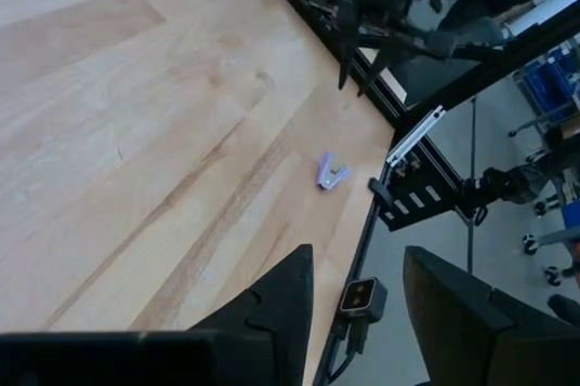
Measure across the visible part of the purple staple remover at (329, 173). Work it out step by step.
True span ~ 4.1 cm
Edges: (319, 161), (338, 182)
Span in pixels = sqrt((338 - 319)**2 + (182 - 161)**2) = 28 px
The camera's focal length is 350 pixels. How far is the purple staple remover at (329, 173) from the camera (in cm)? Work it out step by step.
Depth = focal length * true span / span in pixels = 350 * 4.1 / 28 = 51.2 cm
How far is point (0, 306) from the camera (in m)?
0.223
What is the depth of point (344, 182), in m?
0.538
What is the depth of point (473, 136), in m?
3.899
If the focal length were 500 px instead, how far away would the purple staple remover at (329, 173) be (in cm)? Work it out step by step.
Depth = focal length * true span / span in pixels = 500 * 4.1 / 28 = 73.2 cm
